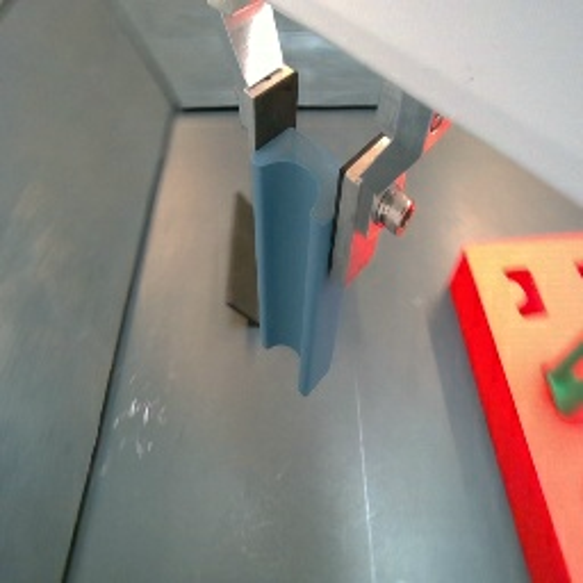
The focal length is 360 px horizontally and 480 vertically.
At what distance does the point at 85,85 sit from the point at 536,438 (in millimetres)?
559

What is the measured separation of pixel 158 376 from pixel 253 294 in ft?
0.387

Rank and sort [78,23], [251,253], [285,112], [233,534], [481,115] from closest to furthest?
[481,115]
[285,112]
[233,534]
[251,253]
[78,23]

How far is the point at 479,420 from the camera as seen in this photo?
1.099 ft

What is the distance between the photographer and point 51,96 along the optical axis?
407mm

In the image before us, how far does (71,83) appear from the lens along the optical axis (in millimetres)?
434

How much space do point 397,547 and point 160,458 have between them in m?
0.216

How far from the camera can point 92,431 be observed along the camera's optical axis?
1.078 ft

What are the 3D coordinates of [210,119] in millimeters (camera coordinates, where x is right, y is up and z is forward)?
(-114, 202, 548)

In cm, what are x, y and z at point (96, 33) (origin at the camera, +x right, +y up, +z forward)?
(-26.0, 27.0, 48.7)

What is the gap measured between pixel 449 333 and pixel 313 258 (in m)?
0.299

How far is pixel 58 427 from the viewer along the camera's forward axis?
1.021ft

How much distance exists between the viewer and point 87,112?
1.436 feet

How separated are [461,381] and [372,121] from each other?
0.317 m

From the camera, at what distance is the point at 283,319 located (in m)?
0.198

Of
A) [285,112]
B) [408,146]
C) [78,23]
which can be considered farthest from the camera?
[78,23]

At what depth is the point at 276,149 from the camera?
13.8 centimetres

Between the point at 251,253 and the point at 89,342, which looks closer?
the point at 89,342

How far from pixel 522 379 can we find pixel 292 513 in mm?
213

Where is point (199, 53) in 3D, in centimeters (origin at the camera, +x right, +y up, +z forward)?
(-13.2, 27.8, 54.5)

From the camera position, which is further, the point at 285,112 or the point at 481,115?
the point at 285,112

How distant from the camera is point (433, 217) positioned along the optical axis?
0.446 meters
